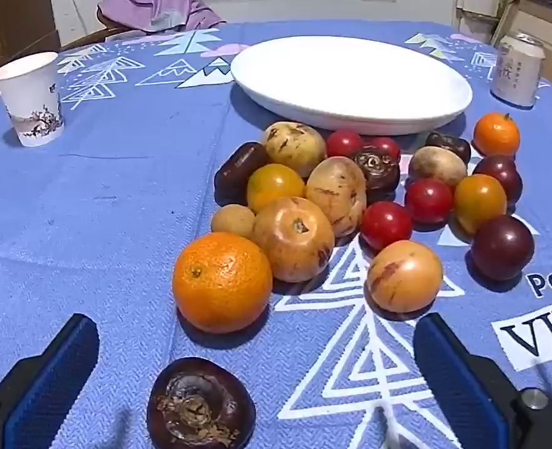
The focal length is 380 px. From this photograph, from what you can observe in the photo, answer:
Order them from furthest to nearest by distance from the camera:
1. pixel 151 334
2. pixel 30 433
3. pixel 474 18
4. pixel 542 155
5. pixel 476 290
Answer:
pixel 474 18 → pixel 542 155 → pixel 476 290 → pixel 151 334 → pixel 30 433

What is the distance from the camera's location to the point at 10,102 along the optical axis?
0.952 ft

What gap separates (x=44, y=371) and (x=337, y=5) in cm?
157.2

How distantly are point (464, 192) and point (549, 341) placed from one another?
0.106 meters

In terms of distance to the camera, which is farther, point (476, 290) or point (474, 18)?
point (474, 18)

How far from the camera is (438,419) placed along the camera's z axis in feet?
0.460

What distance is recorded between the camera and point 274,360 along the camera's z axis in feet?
0.557

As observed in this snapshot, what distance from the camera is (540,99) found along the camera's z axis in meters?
0.418

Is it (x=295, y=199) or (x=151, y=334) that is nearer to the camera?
(x=151, y=334)

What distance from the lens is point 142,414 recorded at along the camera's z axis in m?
0.145

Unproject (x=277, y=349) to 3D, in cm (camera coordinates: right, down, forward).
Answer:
(0.1, 5.9, 17.5)

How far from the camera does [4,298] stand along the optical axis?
0.185m

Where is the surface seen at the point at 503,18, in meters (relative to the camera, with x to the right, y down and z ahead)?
(0.986, -0.860, 1.252)

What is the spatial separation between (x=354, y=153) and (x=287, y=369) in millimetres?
152

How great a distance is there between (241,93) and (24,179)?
241 mm

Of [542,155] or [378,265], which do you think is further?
[542,155]

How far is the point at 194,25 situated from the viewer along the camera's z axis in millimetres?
1023

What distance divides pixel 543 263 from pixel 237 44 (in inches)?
20.03

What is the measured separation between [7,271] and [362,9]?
1541 mm

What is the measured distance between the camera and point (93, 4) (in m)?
1.188

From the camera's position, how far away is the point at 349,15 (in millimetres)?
1357

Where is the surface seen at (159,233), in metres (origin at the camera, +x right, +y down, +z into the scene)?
(-0.073, 0.006, 0.234)

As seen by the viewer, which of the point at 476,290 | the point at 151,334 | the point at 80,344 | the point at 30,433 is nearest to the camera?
the point at 30,433
